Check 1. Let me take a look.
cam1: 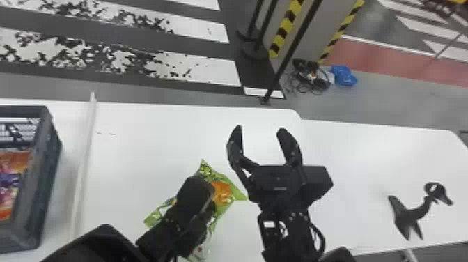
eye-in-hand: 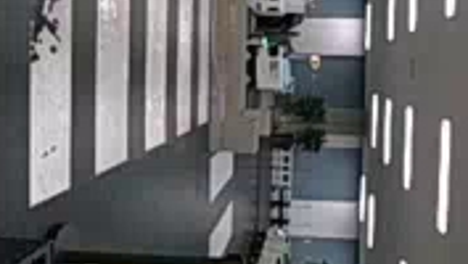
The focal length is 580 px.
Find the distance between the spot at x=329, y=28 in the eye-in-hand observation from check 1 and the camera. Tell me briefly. Roughly 12.92m.
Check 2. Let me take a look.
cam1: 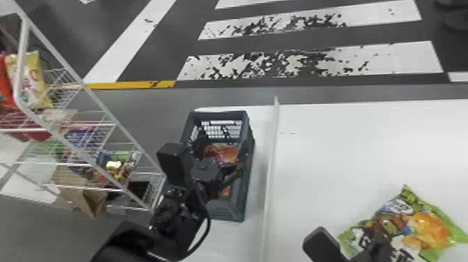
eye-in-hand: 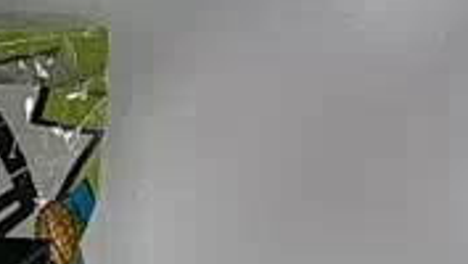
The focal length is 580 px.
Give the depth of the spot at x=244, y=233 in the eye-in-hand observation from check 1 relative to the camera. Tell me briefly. Maybe 10.44m.
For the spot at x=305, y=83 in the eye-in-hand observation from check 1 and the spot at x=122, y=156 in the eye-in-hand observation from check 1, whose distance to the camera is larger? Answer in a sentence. That would be the spot at x=305, y=83 in the eye-in-hand observation from check 1.
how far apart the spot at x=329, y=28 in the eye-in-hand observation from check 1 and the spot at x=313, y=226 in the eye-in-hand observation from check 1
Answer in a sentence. It's about 4.67m.
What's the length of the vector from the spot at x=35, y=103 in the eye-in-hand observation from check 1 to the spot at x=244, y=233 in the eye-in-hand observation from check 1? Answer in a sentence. The distance is about 8.25m.
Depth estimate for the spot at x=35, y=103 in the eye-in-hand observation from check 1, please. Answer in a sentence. The spot at x=35, y=103 in the eye-in-hand observation from check 1 sits about 2.49m away.
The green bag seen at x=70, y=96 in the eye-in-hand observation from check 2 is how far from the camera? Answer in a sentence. Its depth is about 0.23m.
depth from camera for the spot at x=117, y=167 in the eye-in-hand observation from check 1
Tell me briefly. 3.57m, roughly.
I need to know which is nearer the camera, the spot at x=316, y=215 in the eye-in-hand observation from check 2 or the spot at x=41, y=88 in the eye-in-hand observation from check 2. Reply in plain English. The spot at x=41, y=88 in the eye-in-hand observation from check 2, it seems.
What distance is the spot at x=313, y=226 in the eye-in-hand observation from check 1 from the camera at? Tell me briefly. Roughly 13.69m from the viewpoint.
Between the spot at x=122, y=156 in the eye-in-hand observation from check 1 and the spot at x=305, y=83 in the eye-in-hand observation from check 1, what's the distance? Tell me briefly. Close to 9.98m.
